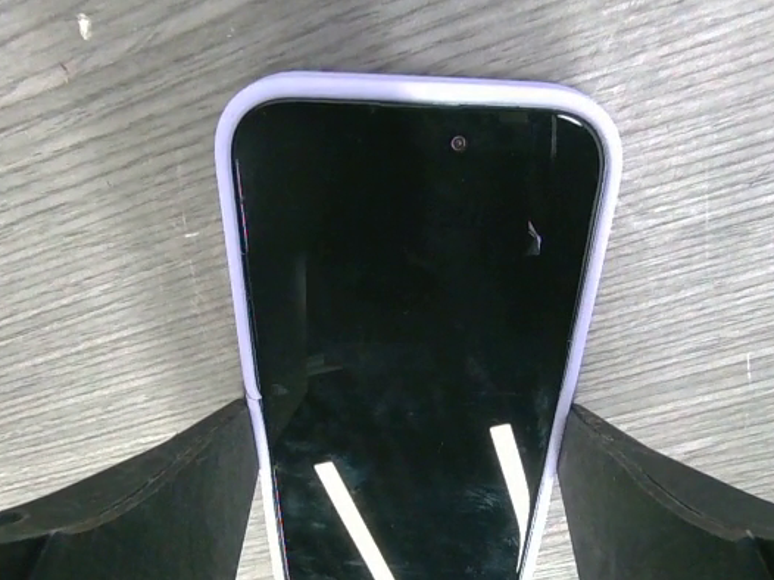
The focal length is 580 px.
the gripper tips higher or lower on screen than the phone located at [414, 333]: lower
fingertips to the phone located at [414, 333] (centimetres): 3
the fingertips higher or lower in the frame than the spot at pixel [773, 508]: higher
